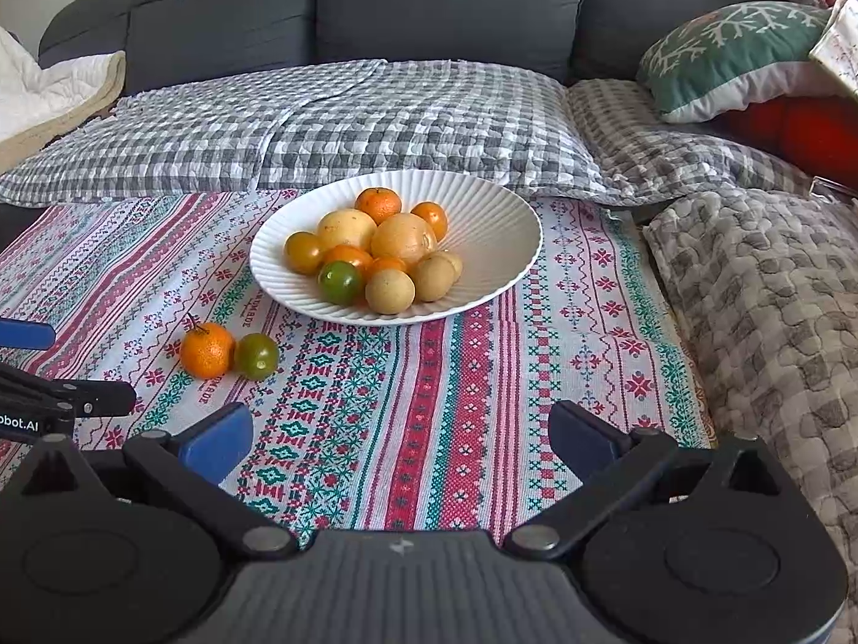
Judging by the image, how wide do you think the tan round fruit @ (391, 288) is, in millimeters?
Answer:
Around 28 mm.
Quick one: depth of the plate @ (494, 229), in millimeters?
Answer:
Around 345 mm.
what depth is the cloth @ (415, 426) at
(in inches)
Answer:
Around 9.4 in.
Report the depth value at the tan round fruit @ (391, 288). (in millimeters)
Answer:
Around 253 mm.
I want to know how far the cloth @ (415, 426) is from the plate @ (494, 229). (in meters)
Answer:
Around 0.174 m.
